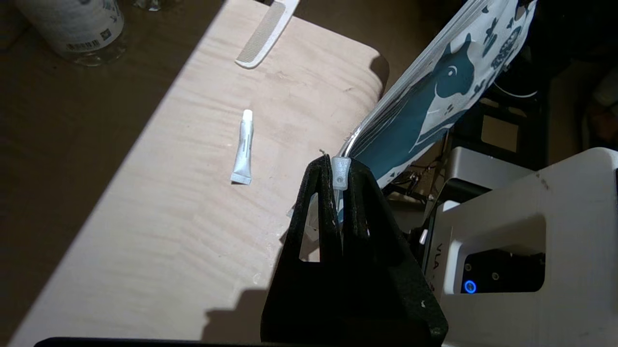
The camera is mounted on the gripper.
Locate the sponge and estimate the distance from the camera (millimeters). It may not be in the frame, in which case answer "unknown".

unknown

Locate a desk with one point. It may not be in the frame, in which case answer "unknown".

<193, 202>

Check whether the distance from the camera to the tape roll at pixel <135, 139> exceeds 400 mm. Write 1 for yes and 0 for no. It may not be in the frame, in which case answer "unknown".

unknown

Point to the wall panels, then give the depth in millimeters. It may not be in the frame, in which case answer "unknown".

unknown

